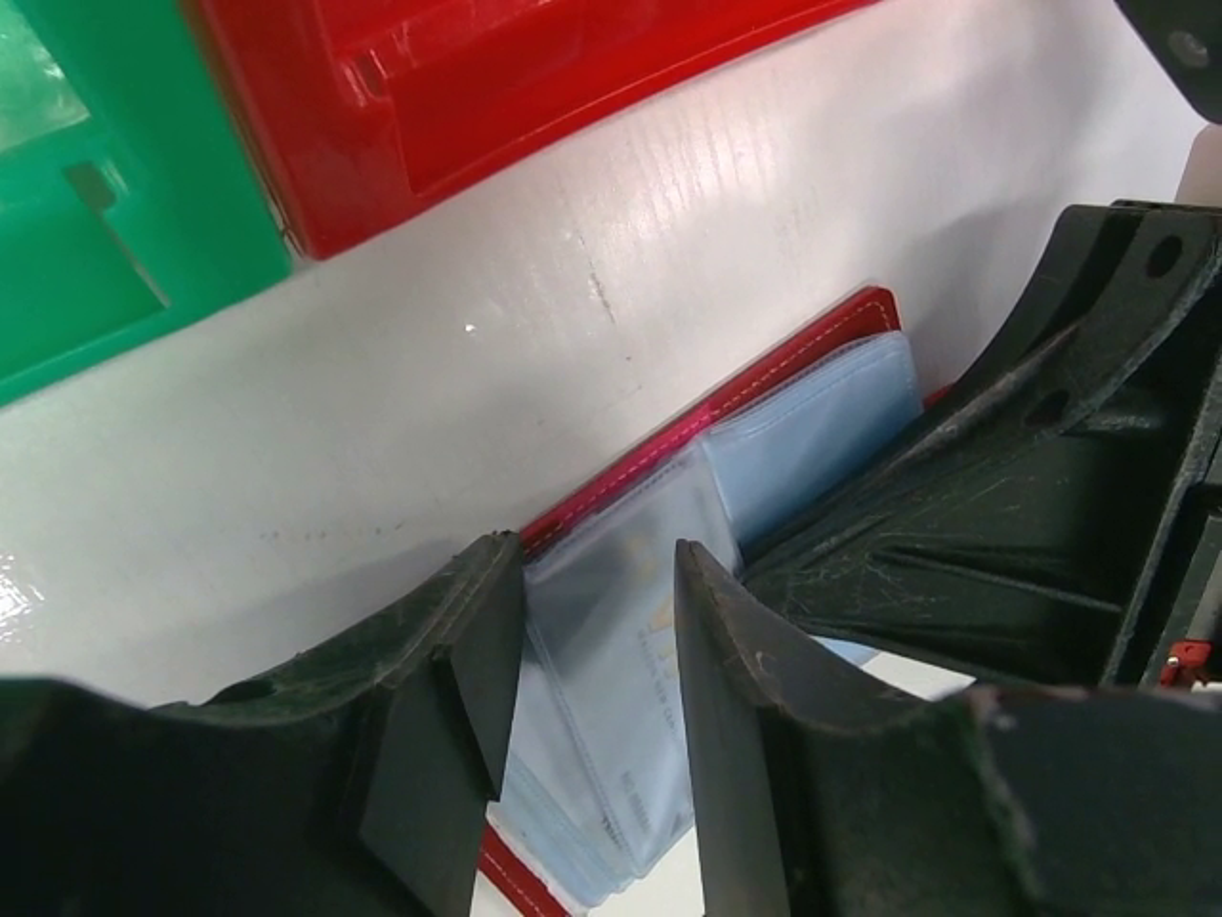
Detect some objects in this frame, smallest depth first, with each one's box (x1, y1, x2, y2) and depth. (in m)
1. green plastic bin: [0, 0, 290, 403], 0.075 m
2. red plastic bin: [193, 0, 873, 258], 0.080 m

